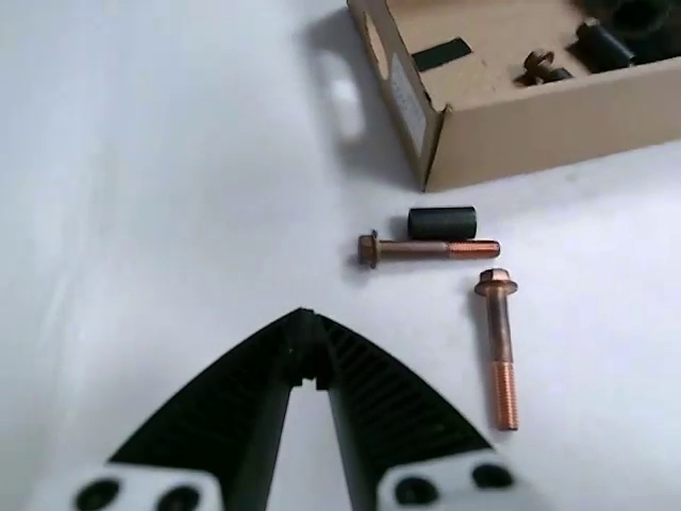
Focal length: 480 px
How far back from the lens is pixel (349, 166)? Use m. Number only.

0.28

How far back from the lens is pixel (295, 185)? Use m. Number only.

0.28

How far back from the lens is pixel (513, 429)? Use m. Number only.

0.21

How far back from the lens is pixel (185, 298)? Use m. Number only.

0.24

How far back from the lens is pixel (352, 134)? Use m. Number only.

0.30

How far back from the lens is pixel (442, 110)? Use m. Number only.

0.22

